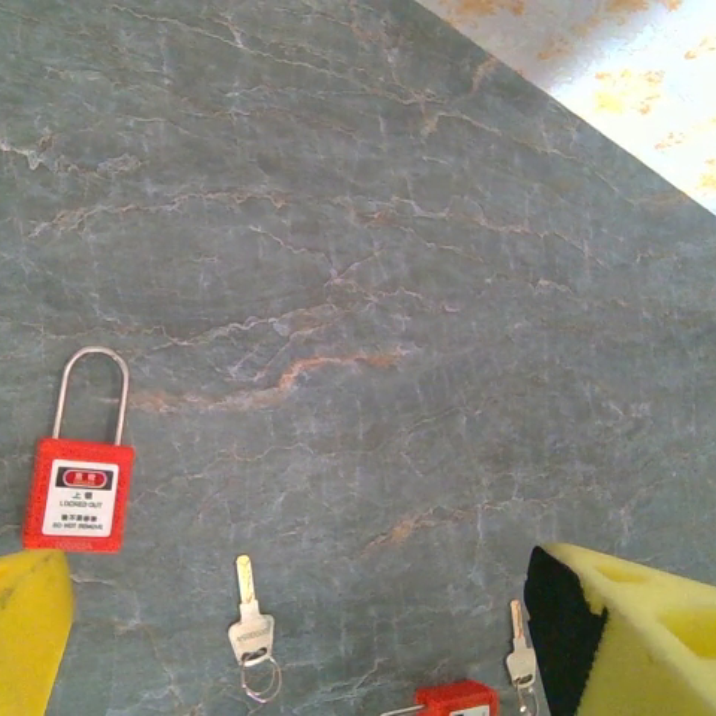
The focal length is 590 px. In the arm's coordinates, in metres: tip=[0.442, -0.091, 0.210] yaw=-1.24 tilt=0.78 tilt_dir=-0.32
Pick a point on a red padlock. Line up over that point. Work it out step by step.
Red padlock: pixel (79, 478)
Spot straight below the gripper: (85, 497)
Offset right in the picture: about -0.003 m
Offset up in the picture: about 0.007 m
Picture right, in the arm's axes = (cos(yaw), sin(yaw)) = (cos(-1.24), sin(-1.24)) = (0.325, -0.946)
Picture up, in the arm's axes = (-sin(yaw), cos(yaw)) = (0.946, 0.325)
Move = offset right * picture right + offset up * picture up = -0.003 * (0.325, -0.946) + 0.007 * (0.946, 0.325) = (0.006, 0.005) m
Target = tip + move = (0.442, -0.091) + (0.006, 0.005) = (0.448, -0.086) m
Distance to move = sqrt(0.006^2 + 0.005^2) = 0.008 m
Lined up already (within 0.02 m)? 0.008 < 0.02, so yes
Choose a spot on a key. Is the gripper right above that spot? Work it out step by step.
Key: pixel (521, 663)
Spot straight below the gripper: (85, 497)
Offset right in the picture: about 0.272 m
Offset up in the picture: about -0.119 m
Picture right, in the arm's axes = (cos(yaw), sin(yaw)) = (cos(-1.24), sin(-1.24)) = (0.325, -0.946)
Picture up, in the arm's axes = (-sin(yaw), cos(yaw)) = (0.946, 0.325)
Move = offset right * picture right + offset up * picture up = 0.272 * (0.325, -0.946) + (-0.119) * (0.946, 0.325) = (-0.024, -0.296) m
Target = tip + move = (0.442, -0.091) + (-0.024, -0.296) = (0.418, -0.387) m
Distance to move = sqrt((-0.024)^2 + (-0.296)^2) = 0.297 m
Lined up (within 0.02 m)? 0.297 >= 0.02, so no
